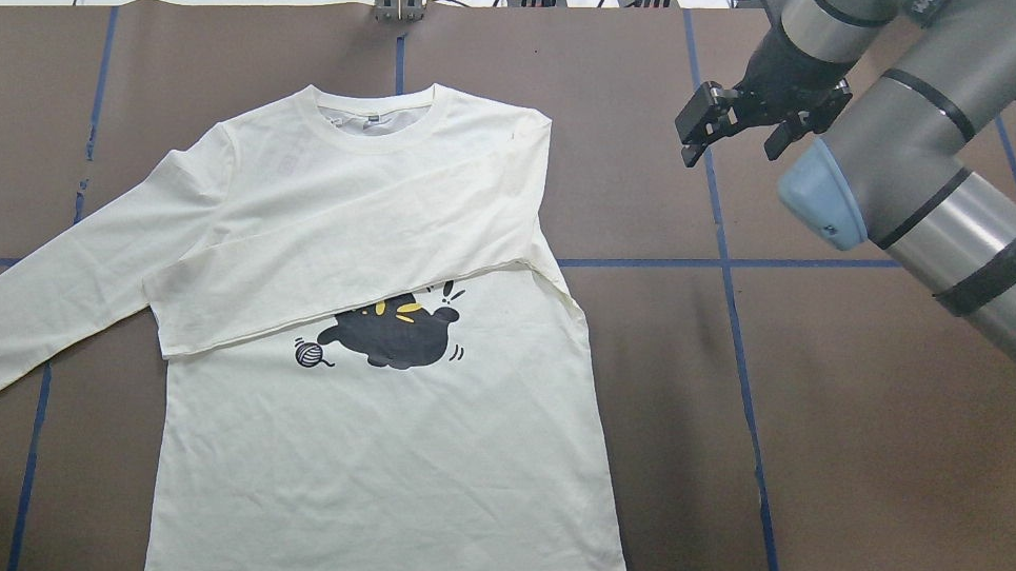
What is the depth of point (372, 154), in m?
0.94
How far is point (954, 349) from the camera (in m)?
0.86
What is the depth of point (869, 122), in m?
0.51
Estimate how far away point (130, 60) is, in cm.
99.0
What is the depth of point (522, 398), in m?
0.84
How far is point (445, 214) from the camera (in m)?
0.92
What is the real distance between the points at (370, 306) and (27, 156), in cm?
48.7
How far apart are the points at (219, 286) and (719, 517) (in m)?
0.62
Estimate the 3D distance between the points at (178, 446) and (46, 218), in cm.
34.7
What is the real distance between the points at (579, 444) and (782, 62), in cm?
41.7
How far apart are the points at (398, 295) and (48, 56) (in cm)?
60.0
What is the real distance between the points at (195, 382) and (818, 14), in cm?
69.0
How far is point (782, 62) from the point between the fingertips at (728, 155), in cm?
16.1
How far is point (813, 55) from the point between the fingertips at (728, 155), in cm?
17.6
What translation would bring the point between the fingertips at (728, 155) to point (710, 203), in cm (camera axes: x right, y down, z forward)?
4.9, 1.6, 16.9
